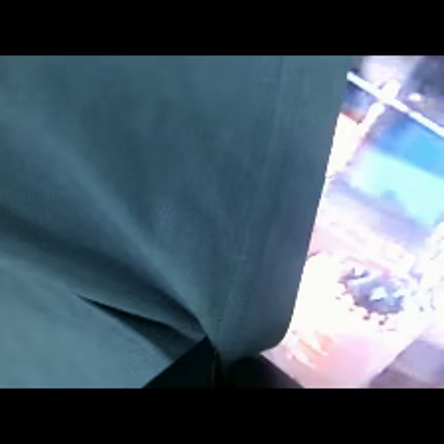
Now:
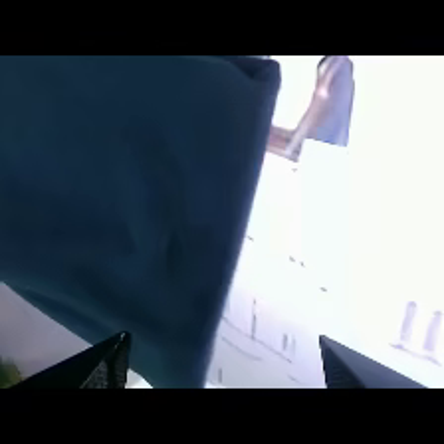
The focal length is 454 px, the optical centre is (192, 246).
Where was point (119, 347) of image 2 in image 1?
on the gripper
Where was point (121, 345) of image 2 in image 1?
on the gripper
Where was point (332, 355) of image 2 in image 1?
on the gripper
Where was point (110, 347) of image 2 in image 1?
on the gripper
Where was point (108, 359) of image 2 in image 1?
on the gripper
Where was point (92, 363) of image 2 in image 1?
on the gripper
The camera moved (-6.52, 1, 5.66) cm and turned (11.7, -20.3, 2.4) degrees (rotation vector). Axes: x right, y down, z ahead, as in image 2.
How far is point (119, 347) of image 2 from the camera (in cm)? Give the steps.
In image 1: it moves with the camera, so can't triangulate
Depth by eye ≈ 17.9 cm
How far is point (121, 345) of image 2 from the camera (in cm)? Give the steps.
In image 1: it moves with the camera, so can't triangulate
Depth by eye ≈ 18.1 cm
